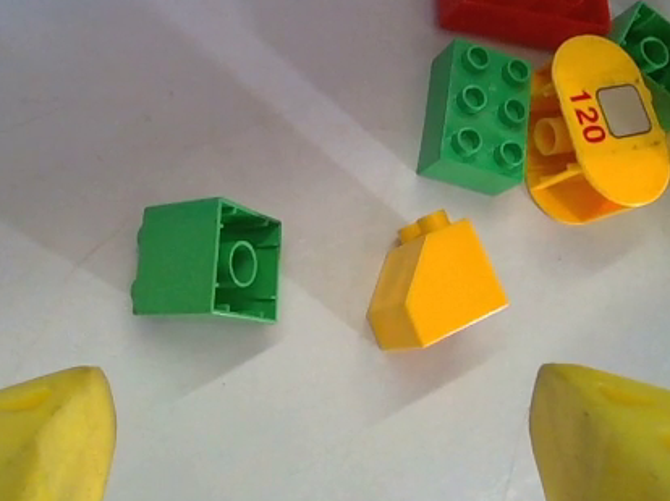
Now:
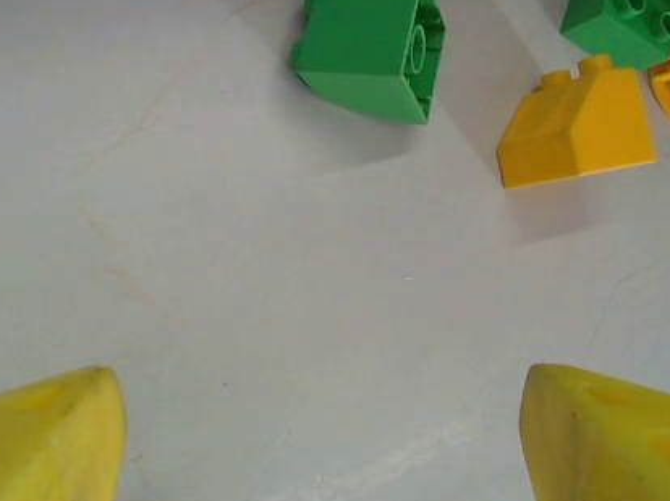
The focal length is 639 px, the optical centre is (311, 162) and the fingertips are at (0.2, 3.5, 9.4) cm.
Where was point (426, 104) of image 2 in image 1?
[271, 304]
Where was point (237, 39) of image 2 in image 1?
[83, 289]
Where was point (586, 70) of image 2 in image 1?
[424, 228]
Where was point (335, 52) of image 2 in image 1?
[160, 292]
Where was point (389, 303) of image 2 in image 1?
out of view
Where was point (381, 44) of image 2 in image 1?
[194, 279]
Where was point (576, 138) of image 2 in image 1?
[413, 310]
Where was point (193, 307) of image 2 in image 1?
out of view
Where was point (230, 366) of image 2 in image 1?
out of view
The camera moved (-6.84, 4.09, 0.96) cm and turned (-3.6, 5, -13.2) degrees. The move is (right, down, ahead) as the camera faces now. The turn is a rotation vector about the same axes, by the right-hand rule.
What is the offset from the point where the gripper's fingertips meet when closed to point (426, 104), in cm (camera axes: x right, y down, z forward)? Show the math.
Match in image 1: (271, 304)
Lens distortion: small
With the camera's turn undone = (271, 304) rotated by (3.6, -5, 13.2) degrees = (189, 245)
Shift in x = 189 − 426 = -237 px
Pixels from centre = 189 − 311 = -122 px
Depth = (focal length × move right − pixels from centre × move ahead) / shift = (639 × (-6.84) − (-122) × 0.96) / (-237) = (-4370.76 − (-117.12)) / (-237) = -4253.64 / (-237) = 17.9 cm
Right of the camera = (x − centre x) × depth / focal length = (426 − 311) × 17.9 / 639 = 3.2 cm
Down from the camera = (y − centre y) × depth / focal length = (104 − 162) × 17.9 / 639 = -1.6 cm
From the fingertips = (right, down, depth) − fingertips = (3.2, -1.6, 17.9) − (0.2, 3.5, 9.4) = (3.0, -5.1, 8.5) cm
Is that point where the fingertips would close? no
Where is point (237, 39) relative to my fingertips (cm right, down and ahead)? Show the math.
Match in image 1: (83, 289)
Lens distortion: small
With the camera's turn undone = (83, 289) rotated by (3.6, -5, 13.2) degrees = (1, 189)
Shift in x = 1 − 237 = -236 px
Pixels from centre = 1 − 311 = -310 px
Depth = (focal length × move right − pixels from centre × move ahead) / shift = (639 × (-6.84) − (-310) × 0.96) / (-236) = (-4370.76 − (-297.6)) / (-236) = -4073.16 / (-236) = 17.3 cm
Right of the camera = (x − centre x) × depth / focal length = (237 − 311) × 17.3 / 639 = -2.0 cm
Down from the camera = (y − centre y) × depth / focal length = (39 − 162) × 17.3 / 639 = -3.3 cm
From the fingertips = (right, down, depth) − fingertips = (-2.0, -3.3, 17.3) − (0.2, 3.5, 9.4) = (-2.2, -6.8, 7.9) cm
Is that point where the fingertips would close? no
